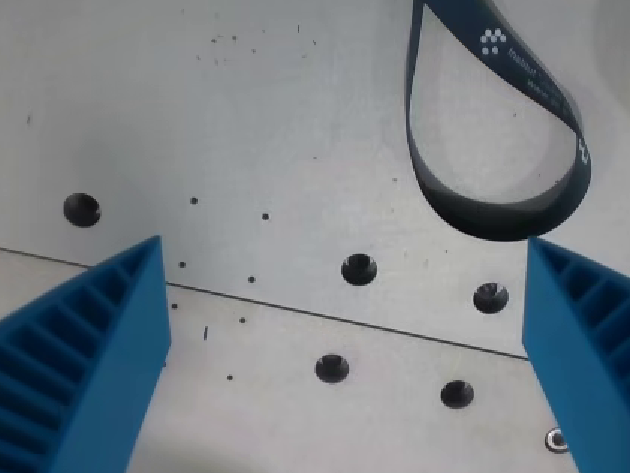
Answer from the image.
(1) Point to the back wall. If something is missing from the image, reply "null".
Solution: null
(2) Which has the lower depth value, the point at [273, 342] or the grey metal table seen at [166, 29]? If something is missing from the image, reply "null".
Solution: The grey metal table seen at [166, 29]
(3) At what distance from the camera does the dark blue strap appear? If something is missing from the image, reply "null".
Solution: Approx. 411 millimeters
